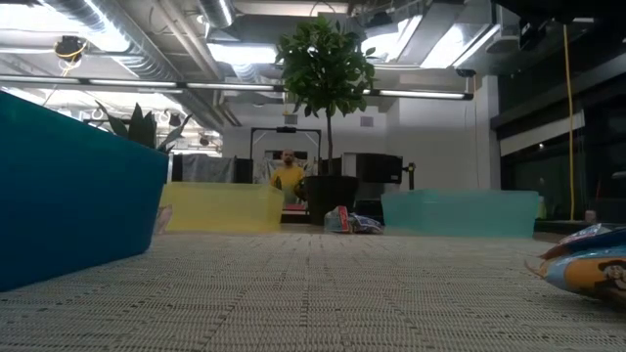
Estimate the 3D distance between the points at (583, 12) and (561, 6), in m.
0.03
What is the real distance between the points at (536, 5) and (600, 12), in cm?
7.1
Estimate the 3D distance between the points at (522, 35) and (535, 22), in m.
0.07
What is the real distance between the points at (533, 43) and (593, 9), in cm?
7.9
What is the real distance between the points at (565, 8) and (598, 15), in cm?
3.7
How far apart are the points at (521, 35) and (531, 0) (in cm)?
10.4
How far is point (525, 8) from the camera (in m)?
0.42
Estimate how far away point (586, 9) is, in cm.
39.6
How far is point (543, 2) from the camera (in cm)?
39.4
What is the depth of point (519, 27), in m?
0.49
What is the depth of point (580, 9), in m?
0.40
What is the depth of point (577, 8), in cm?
39.4
